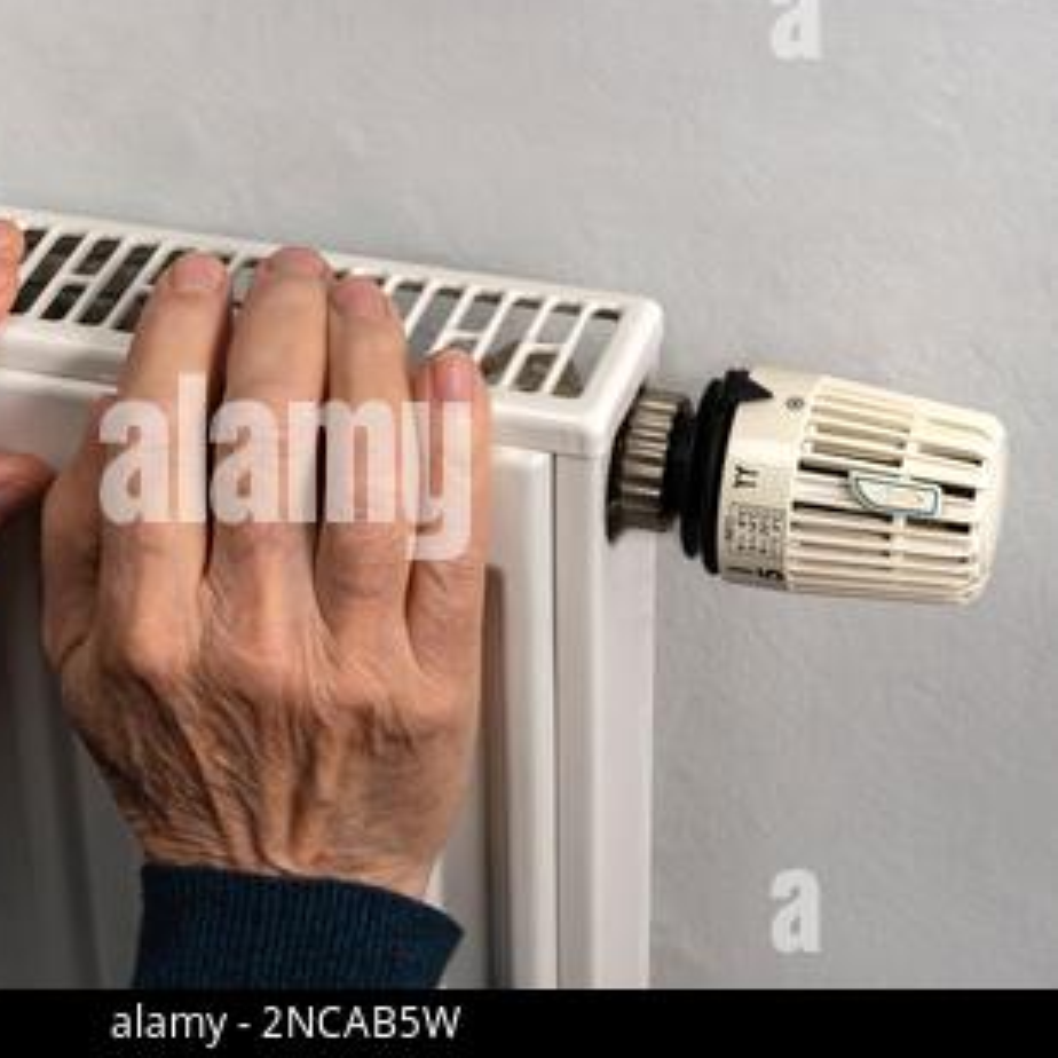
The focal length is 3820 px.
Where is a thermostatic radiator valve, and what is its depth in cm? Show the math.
Position in the image: (815, 486)
Opposite edges: (616, 455), (997, 513)
Size in pixels = sqrt((997 - 616)**2 + (513 - 455)**2) = 385 px
Actual size ~ 9.3 cm
Depth = focal length * actual size / size in pixels = 3820 * 9.3 / 385 = 92.3 cm
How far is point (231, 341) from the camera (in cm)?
92.7
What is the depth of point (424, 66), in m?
0.979
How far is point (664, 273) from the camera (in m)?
0.992
